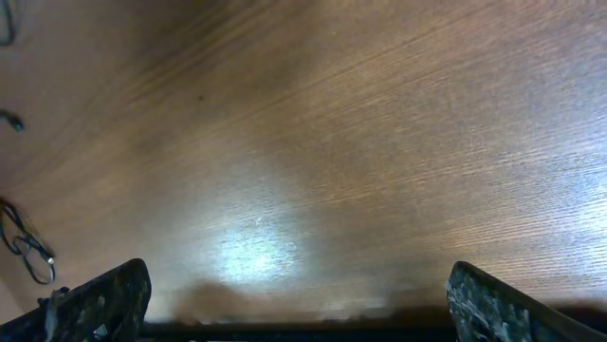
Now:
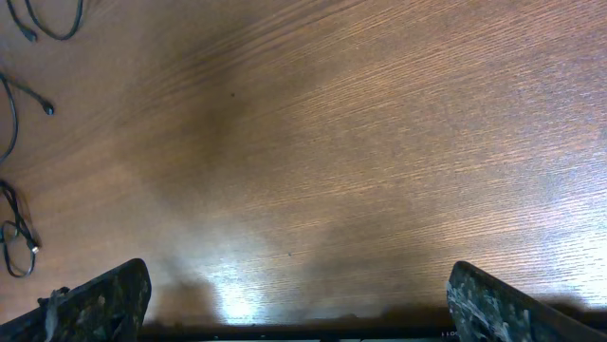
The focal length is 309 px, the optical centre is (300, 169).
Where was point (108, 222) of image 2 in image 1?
[110, 234]
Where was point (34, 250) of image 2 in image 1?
[50, 260]
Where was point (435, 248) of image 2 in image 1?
[445, 254]
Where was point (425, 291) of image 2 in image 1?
[436, 295]
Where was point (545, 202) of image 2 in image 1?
[572, 206]
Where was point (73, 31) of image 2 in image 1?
[11, 36]
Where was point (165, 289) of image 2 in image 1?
[181, 292]
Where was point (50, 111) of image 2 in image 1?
[19, 127]
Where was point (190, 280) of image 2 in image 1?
[200, 285]
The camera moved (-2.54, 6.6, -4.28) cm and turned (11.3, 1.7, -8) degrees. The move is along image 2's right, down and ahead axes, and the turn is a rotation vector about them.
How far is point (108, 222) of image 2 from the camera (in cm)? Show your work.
Same point in image 1: (110, 234)
Lens distortion: small
With the camera's turn undone = (110, 234) rotated by (-11.3, -1.7, 8) degrees = (74, 272)
Disparity in y = 272 - 222 = 50 px
Pixels from centre = 272 - 169 = 103 px
Depth = (focal length * move down - pixels from centre * move ahead) / disparity = (309 * 6.6 - 103 * (-4.28)) / 50 = (2039.4 - (-440.84)) / 50 = 2480.24 / 50 = 49.6 cm
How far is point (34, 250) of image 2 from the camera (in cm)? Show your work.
Same point in image 1: (50, 260)
Lens distortion: small
With the camera's turn undone = (50, 260) rotated by (-11.3, -1.7, 8) degrees = (0, 293)
Disparity in y = 293 - 250 = 43 px
Pixels from centre = 293 - 169 = 124 px
Depth = (focal length * move down - pixels from centre * move ahead) / disparity = (309 * 6.6 - 124 * (-4.28)) / 43 = (2039.4 - (-530.72)) / 43 = 2570.12 / 43 = 59.8 cm
